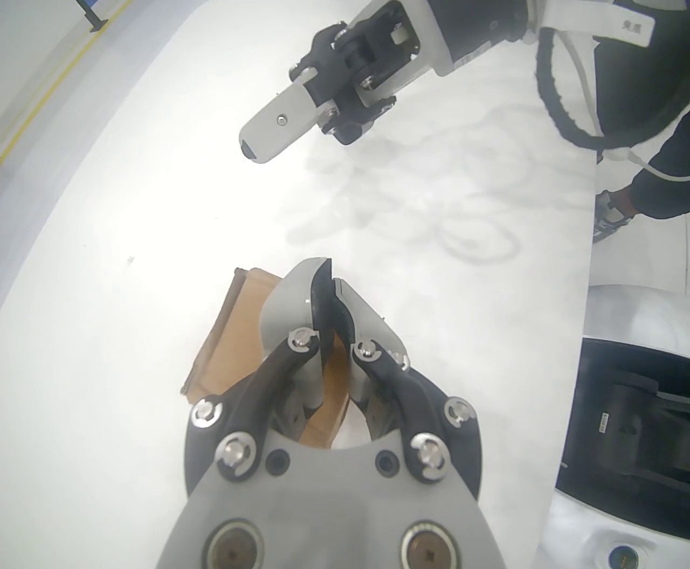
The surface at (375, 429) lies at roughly 3.4 inches from the camera.
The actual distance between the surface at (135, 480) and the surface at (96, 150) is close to 16.2 inches.
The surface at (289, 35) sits 13.2 inches from the camera.
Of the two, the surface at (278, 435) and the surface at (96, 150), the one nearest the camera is the surface at (278, 435).
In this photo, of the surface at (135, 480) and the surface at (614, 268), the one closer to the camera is the surface at (135, 480).
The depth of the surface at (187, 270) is 10.1 inches.
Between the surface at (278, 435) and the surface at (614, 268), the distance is 47.2 inches.
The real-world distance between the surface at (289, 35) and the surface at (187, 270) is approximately 13.7 inches.
